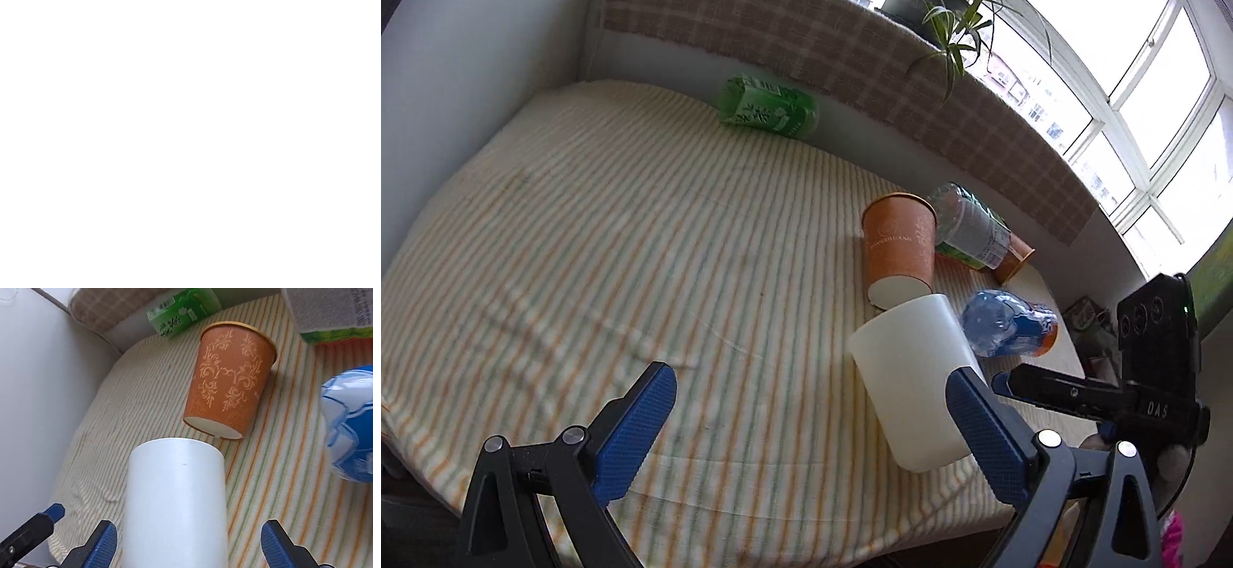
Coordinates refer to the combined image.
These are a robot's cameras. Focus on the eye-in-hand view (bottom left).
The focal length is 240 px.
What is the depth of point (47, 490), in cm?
49.0
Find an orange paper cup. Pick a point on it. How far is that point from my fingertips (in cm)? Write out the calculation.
Where the fingertips would meet: at (191, 525), depth ≈ 12.9 cm
Orange paper cup: at (228, 379), depth ≈ 16.8 cm
Forward = object depth - fingertip depth = 16.8 - 12.9 = 3.9 cm
Right of the fingertips ≈ 2.8 cm
Down from the fingertips ≈ -9.5 cm
Distance = sqrt(forward^2 + right^2 + down^2) = sqrt(3.9^2 + 2.8^2 + (-9.5)^2) = 10.6 cm
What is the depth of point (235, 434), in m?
0.190
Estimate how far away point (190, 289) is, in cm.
31.0
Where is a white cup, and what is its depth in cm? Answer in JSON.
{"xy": [176, 516], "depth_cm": 12.5}
